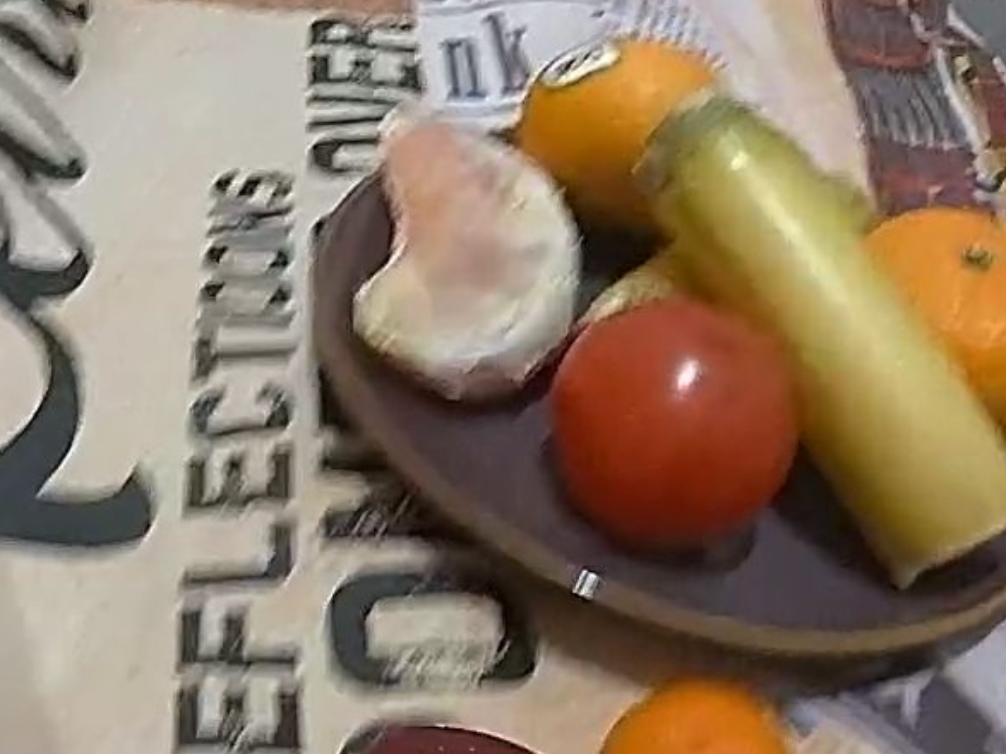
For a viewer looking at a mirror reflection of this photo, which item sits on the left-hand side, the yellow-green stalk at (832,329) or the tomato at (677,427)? the yellow-green stalk
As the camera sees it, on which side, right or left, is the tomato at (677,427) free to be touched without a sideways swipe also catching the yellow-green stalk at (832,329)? left
